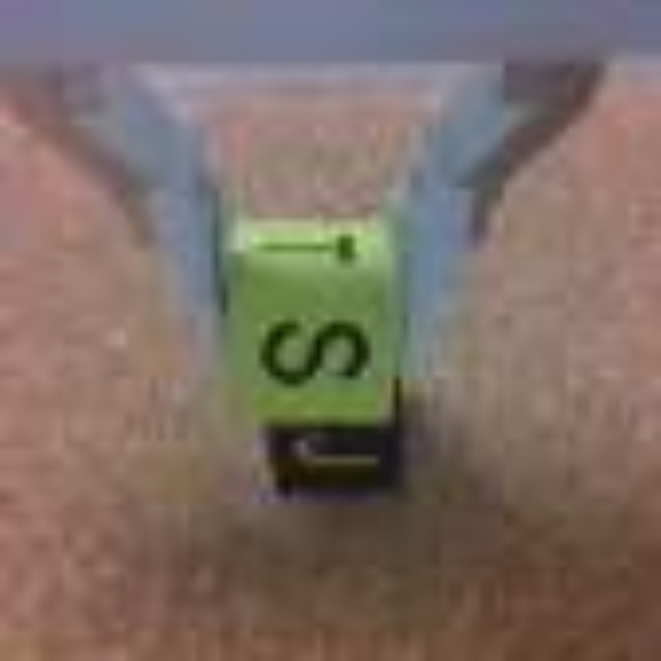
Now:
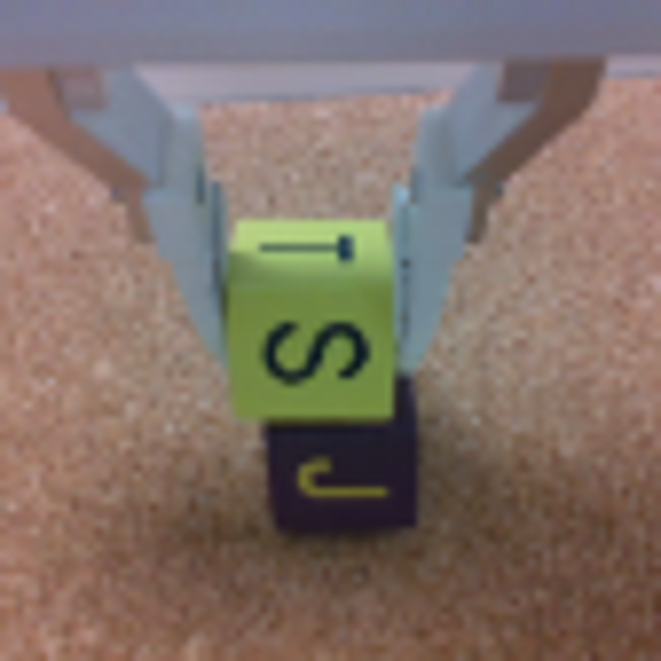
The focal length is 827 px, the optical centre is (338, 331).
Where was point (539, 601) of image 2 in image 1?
[511, 545]
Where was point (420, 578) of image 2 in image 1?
[406, 524]
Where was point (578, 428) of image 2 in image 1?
[552, 396]
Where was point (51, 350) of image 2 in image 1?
[69, 322]
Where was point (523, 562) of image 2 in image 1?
[498, 511]
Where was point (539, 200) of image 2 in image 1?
[523, 192]
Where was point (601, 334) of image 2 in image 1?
[577, 313]
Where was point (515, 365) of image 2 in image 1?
[497, 340]
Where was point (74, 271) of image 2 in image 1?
[90, 251]
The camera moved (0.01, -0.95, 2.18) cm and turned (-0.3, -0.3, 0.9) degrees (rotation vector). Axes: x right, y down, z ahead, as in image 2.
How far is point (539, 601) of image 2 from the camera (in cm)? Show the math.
In image 1: (511, 545)
Lens distortion: small
With the camera's turn undone = (511, 545) rotated by (0.3, 0.3, -0.9) degrees = (519, 538)
Shift in y = 538 - 601 = -63 px
Pixels from centre = 538 - 331 = 207 px
Depth = (focal length * move down - pixels from centre * move ahead) / shift = (827 * (-0.95) - 207 * 2.18) / (-63) = (-785.65 - 451.26) / (-63) = -1236.91 / (-63) = 19.6 cm
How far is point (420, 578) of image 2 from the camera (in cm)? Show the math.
In image 1: (406, 524)
Lens distortion: small
With the camera's turn undone = (406, 524) rotated by (0.3, 0.3, -0.9) degrees = (413, 518)
Shift in y = 518 - 578 = -60 px
Pixels from centre = 518 - 331 = 187 px
Depth = (focal length * move down - pixels from centre * move ahead) / shift = (827 * (-0.95) - 187 * 2.18) / (-60) = (-785.65 - 407.66) / (-60) = -1193.31 / (-60) = 19.9 cm
